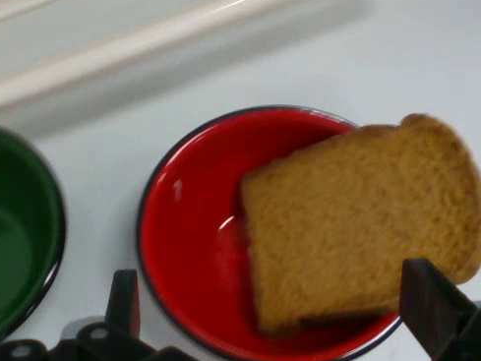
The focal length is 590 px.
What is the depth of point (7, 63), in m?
0.47
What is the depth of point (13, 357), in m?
0.12
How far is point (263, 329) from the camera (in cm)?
34.3
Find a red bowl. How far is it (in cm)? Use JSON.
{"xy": [196, 243], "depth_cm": 37.8}
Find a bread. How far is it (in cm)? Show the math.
Pixel: (354, 224)
Edge pixels: (348, 132), (380, 312)
Size in the image = sqrt((380 - 348)^2 + (312 - 132)^2) = 183 px
Real size: about 9.9 cm
Depth = focal length * real size / size in the image = 590 * 9.9 / 183 = 31.9 cm
